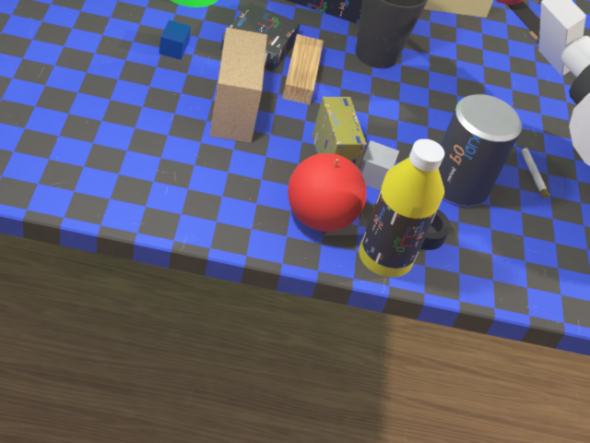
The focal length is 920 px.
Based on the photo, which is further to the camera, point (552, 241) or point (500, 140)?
point (552, 241)

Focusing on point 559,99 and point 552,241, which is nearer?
point 552,241

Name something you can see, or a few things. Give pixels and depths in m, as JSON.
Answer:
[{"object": "cube", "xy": [377, 163], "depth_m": 1.024}]

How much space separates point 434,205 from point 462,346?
0.98m

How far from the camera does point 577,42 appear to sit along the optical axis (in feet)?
3.58

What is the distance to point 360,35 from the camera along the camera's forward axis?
117.9 centimetres

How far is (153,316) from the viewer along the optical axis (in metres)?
1.73

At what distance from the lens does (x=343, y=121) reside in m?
1.02

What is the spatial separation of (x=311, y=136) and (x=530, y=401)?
2.989 feet

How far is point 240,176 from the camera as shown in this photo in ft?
3.35

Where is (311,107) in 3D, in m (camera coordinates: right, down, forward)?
(0.020, -0.138, 1.121)

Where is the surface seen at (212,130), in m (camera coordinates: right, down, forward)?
(-0.093, -0.103, 1.046)

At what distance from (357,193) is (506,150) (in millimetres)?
178

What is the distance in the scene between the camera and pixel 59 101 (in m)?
1.05

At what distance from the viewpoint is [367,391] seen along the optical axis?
1.70 meters

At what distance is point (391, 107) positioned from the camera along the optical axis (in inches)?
45.26

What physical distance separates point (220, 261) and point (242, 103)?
0.19 meters
